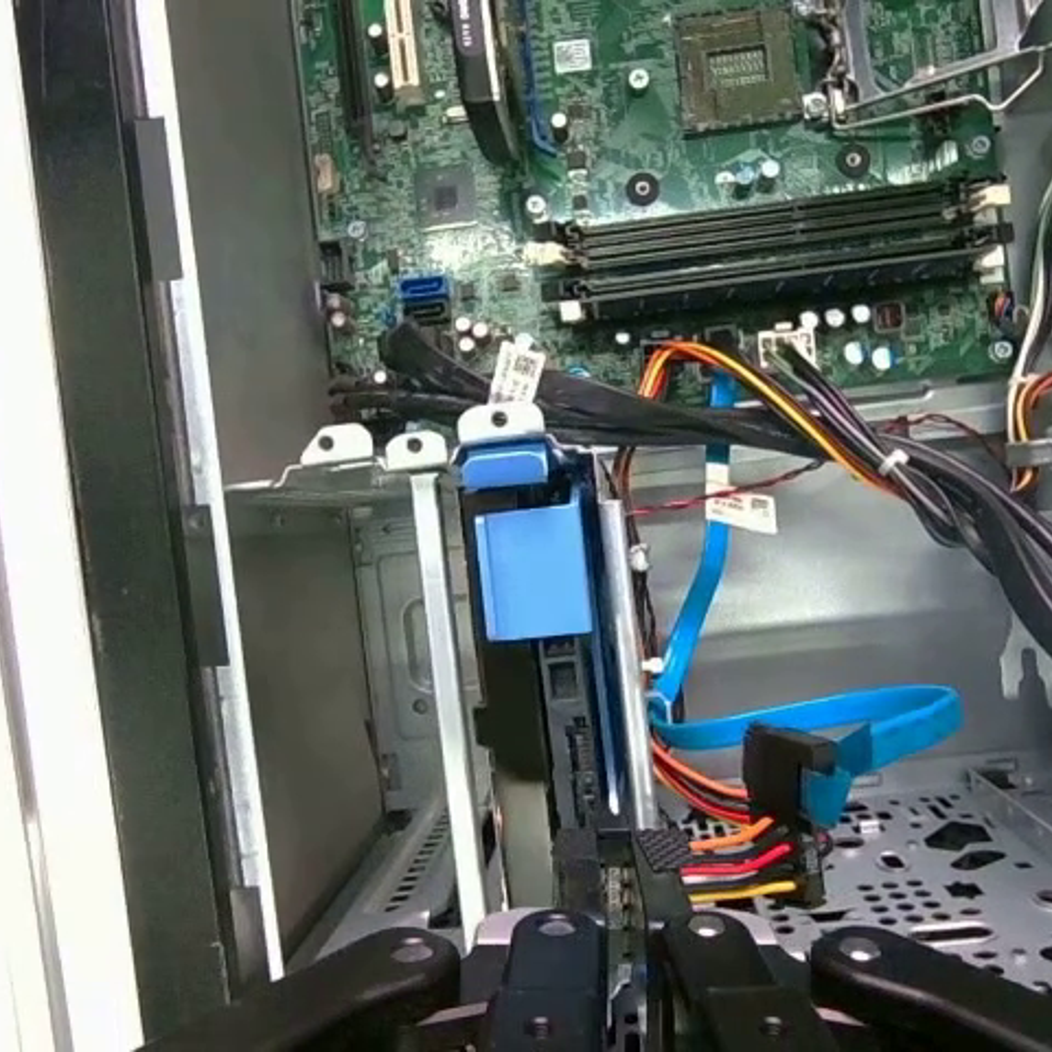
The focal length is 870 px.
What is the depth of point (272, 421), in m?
0.24
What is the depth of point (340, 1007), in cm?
9.5
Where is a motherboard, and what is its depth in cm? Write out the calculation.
Position in the image: (597, 176)
Edge pixels: (314, 193), (1004, 193)
Size in the image = 1004 − 314 = 690 px
Actual size ≈ 23.9 cm
Depth = focal length × actual size / size in the image = 870 × 23.9 / 690 = 30.1 cm
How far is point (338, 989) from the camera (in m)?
0.10
